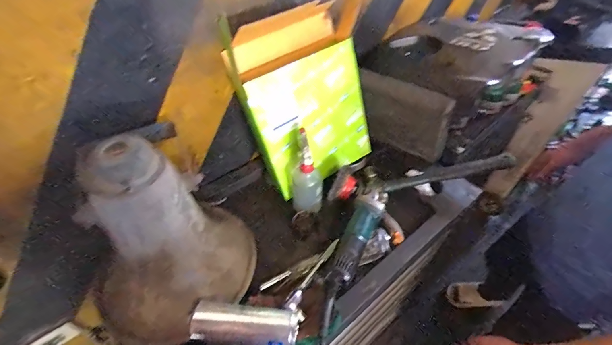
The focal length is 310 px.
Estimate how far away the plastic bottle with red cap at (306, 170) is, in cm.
69.5
